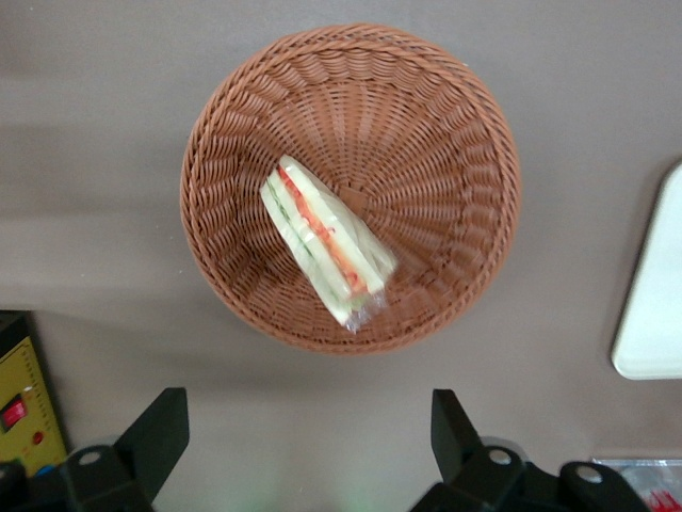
Q: What forward distance along the gripper's axis separates the fingertips from the basket at [352, 188] in meters? Digits only.
A: 0.241
Q: To get my fingers lined up with the basket at [352, 188], which way and how far do I move sideways in meters? Digits only. Use signs: + is right.
A: 0.021
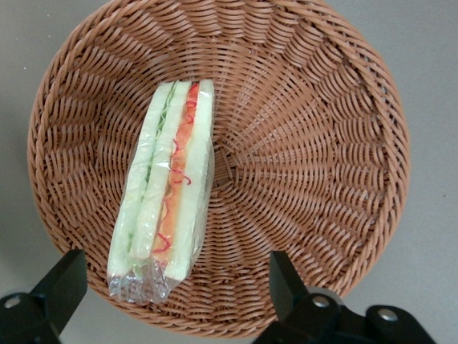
Q: What forward distance along the gripper's axis separates the fingertips from the basket at [314, 118] in meters? Digits only.
A: 0.109
Q: To get my fingers lined up with the basket at [314, 118], which way and how far do I move sideways in meters? Digits only. Count right as positive.
A: 0.105
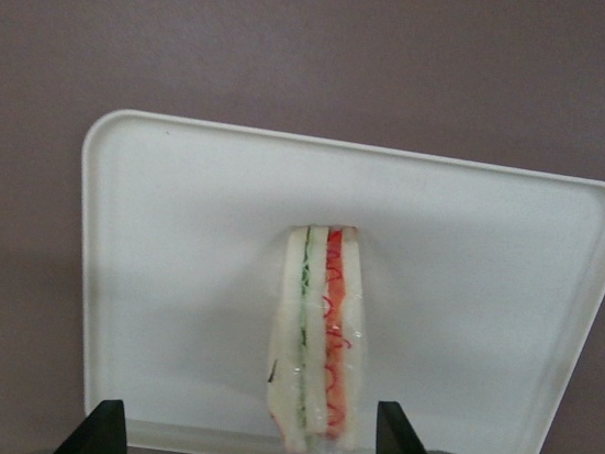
Q: What forward distance along the gripper's axis separates the fingertips from the sandwich at [318, 335] in meters? Digits only.
A: 0.087
Q: To get my fingers lined up with the sandwich at [318, 335], which way and how far do I move sideways in meters? Digits only. Use signs: + is right.
A: 0.032
